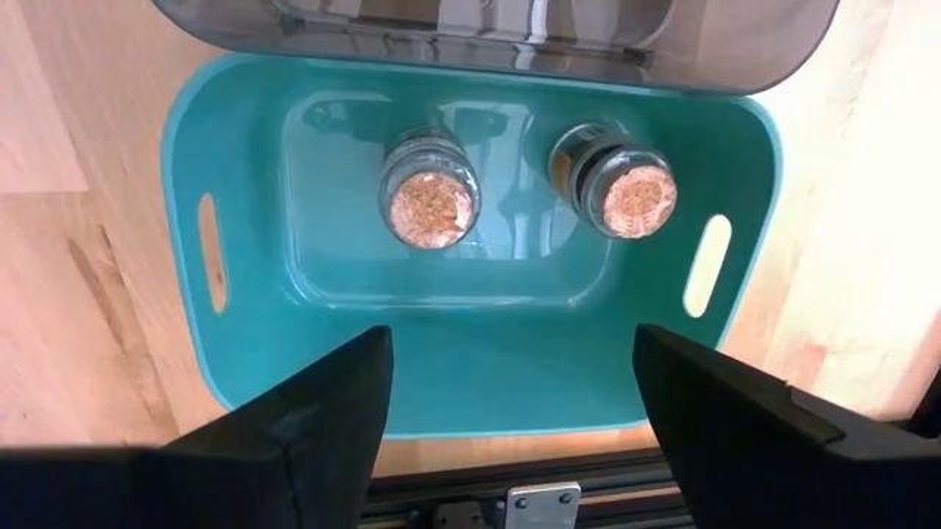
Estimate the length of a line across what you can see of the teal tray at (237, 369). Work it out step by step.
Physical size ≈ 20.8 cm
Edge pixels: (170, 233), (744, 282)
Size in pixels = √((744 − 170)² + (282 − 233)²) = 576 px
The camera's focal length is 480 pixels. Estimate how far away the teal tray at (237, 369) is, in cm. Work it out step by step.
Depth = focal length × physical size / size in pixels = 480 × 20.8 / 576 = 17.3 cm
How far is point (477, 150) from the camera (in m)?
0.23
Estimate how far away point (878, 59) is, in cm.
24.0
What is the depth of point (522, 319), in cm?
26.5
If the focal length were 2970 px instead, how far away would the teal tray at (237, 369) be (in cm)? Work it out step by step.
Depth = focal length × physical size / size in pixels = 2970 × 20.8 / 576 = 107.2 cm
